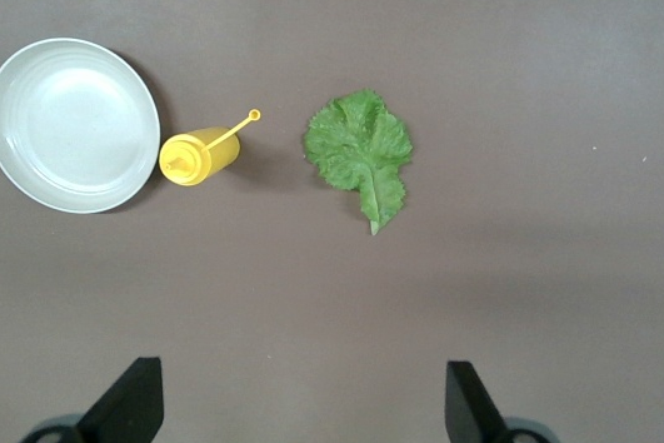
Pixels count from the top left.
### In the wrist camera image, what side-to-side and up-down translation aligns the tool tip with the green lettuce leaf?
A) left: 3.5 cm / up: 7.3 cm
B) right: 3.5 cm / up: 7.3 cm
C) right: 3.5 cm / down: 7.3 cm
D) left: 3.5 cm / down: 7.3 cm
B) right: 3.5 cm / up: 7.3 cm

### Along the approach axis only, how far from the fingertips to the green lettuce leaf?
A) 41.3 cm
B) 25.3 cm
A) 41.3 cm

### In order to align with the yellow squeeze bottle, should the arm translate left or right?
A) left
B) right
A) left

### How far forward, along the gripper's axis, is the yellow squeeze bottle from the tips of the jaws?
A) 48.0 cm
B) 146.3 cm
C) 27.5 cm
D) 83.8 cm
C) 27.5 cm

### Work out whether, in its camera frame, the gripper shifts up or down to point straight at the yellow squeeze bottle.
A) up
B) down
A) up

